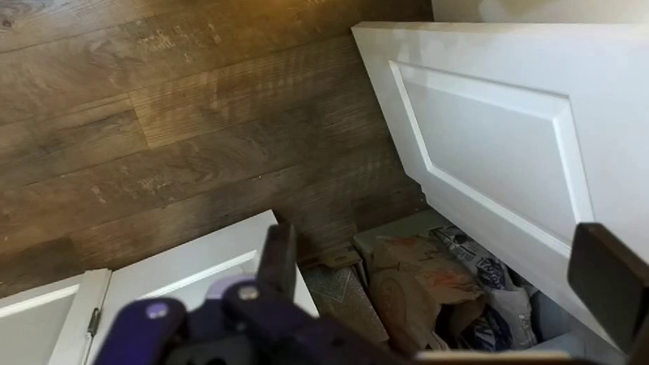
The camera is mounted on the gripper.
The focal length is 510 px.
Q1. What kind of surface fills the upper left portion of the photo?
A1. It is a brown floor with a wood-plank appearance.

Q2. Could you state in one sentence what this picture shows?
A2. The picture shows an open white cabinet holding crumpled bags, seen from above next to a wood-look floor, with parts of a gripper in the foreground.

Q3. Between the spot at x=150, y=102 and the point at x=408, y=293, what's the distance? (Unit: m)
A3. around 0.77 m

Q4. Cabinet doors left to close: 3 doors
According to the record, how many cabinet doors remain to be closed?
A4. According to the record, 3 doors remain to be closed.

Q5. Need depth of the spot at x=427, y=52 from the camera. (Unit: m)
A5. around 0.93 m

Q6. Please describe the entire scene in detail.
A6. Two white panelled doors stand open around a low storage space, beside a floor of brown planks. Inside the space are a crumpled brown paper item and some crinkled bags with dark and light printing. Dark parts of a gripper intrude at the bottom and right edges of the view.

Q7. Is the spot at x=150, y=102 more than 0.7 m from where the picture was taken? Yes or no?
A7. yes

